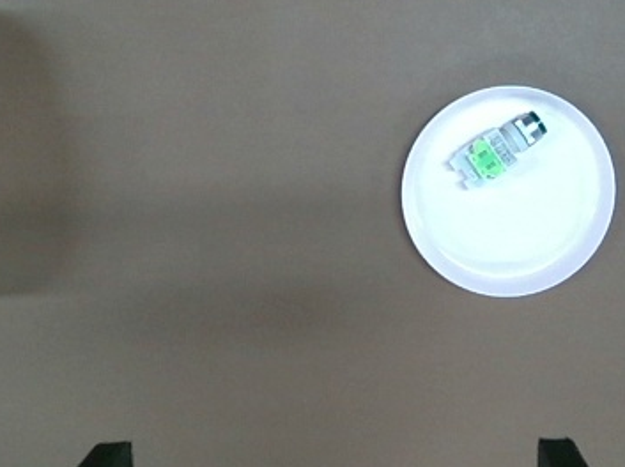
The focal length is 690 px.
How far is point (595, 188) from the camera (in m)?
0.598
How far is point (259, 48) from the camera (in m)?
0.597
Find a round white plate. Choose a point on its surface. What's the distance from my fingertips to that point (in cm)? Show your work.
Where the fingertips would meet: at (336, 453), depth ~ 16.4 cm
Round white plate: at (512, 236), depth ~ 61.1 cm
Ahead = object depth - fingertip depth = 61.1 - 16.4 = 44.7 cm
Right of the fingertips ~ 12.8 cm
Down from the fingertips ~ -3.2 cm
Total distance = sqrt(ahead**2 + right**2 + down**2) = sqrt(44.7**2 + 12.8**2 + (-3.2)**2) = 46.6 cm
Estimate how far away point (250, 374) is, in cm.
63.9
